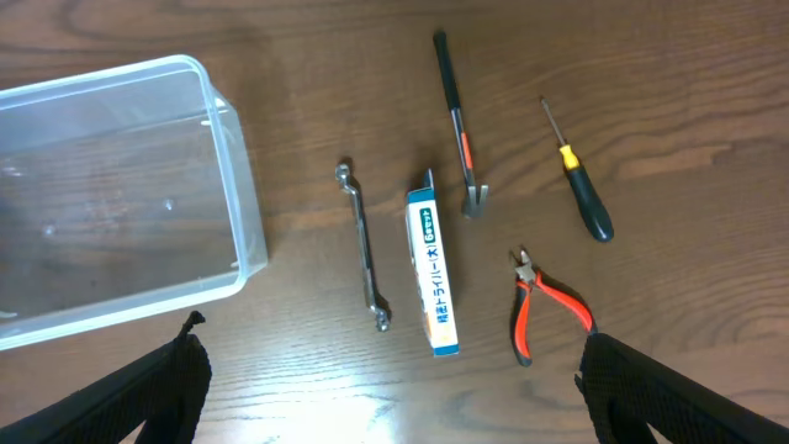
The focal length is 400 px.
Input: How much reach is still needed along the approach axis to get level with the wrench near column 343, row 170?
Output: 0.30 m.
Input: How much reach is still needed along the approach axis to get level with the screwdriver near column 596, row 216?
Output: 0.27 m.
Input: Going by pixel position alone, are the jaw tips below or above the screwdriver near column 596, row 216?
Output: Below.
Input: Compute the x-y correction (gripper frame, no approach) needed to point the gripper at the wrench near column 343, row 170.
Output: Left 0.05 m / down 0.05 m.
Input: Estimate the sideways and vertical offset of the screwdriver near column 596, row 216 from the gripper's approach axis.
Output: Right 0.19 m / down 0.08 m.
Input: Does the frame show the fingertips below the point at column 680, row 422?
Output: No.
